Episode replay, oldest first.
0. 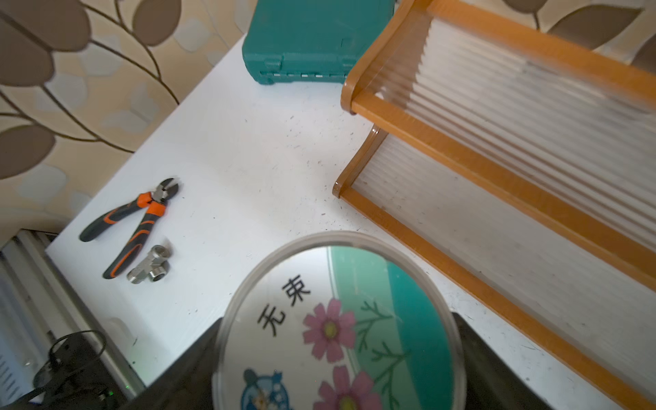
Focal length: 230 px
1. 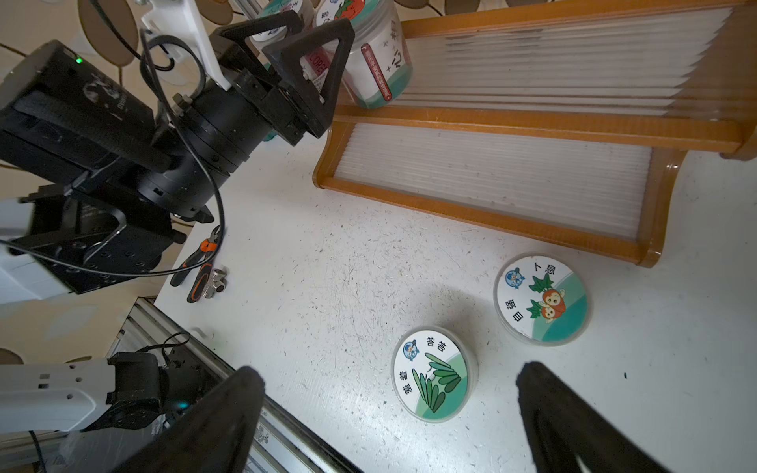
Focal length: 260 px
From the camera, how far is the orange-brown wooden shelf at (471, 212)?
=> 15.3 inches
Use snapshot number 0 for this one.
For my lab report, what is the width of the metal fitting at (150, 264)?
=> 1.4 inches
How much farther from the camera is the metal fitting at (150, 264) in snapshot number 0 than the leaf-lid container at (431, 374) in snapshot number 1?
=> 2.5 inches
